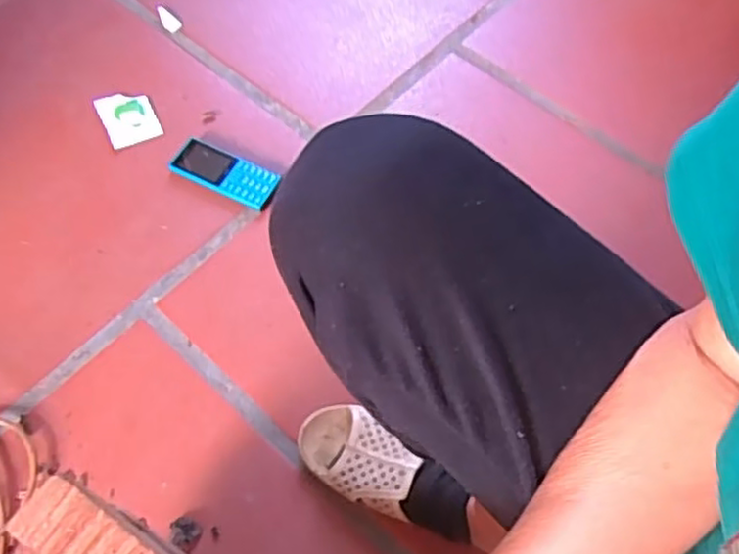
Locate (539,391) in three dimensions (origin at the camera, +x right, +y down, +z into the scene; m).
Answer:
(0.081, 0.055, 0.344)

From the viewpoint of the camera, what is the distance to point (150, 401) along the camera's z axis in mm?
687

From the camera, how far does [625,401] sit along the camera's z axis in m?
0.342

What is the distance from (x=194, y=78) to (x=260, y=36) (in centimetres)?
11.7

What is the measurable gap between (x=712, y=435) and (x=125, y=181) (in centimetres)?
67.4

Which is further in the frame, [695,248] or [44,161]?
[44,161]

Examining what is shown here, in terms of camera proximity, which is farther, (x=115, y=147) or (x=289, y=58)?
(x=289, y=58)

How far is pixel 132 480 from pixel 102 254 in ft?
0.817

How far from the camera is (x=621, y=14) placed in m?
0.982

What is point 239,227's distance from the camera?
783 millimetres

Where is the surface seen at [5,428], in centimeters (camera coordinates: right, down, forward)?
(-34.4, 14.3, 66.0)

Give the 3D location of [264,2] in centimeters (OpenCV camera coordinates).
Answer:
(-14.3, -37.5, 96.5)

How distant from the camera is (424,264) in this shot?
31.0 centimetres

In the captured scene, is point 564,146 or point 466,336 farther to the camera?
point 564,146

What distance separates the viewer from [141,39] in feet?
2.979

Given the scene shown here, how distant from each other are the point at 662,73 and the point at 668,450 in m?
0.738

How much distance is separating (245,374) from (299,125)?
0.324 m

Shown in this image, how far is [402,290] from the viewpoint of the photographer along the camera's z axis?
314 millimetres

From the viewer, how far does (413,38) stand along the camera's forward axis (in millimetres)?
946

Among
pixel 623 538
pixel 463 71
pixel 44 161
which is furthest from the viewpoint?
pixel 463 71

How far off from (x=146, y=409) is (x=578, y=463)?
0.468 meters

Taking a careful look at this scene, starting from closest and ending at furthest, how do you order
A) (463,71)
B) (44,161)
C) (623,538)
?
1. (623,538)
2. (44,161)
3. (463,71)

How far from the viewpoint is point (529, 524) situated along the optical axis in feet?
1.098
